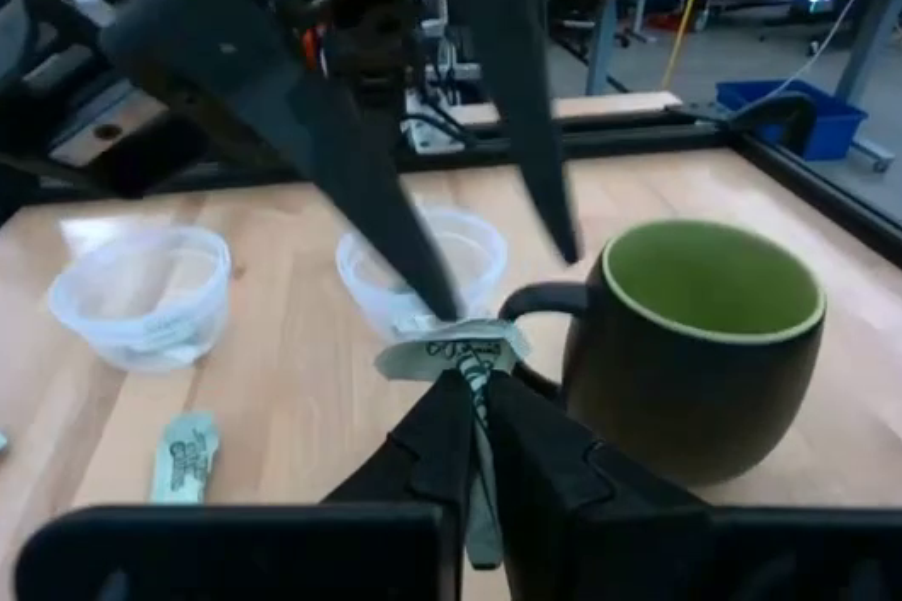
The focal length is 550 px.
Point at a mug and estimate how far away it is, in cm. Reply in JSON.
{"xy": [696, 305], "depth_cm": 26.4}
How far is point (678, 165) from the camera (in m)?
0.534
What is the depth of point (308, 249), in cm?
44.6
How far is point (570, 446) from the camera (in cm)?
7.1
